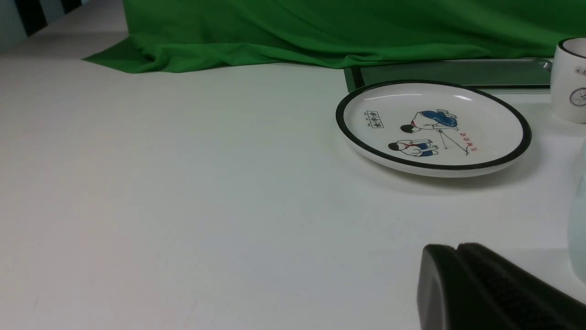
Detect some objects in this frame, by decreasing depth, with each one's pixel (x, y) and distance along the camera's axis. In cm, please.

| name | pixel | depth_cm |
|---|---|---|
| green cloth | [170, 35] | 60.5 |
| white plate | [425, 128] | 43.7 |

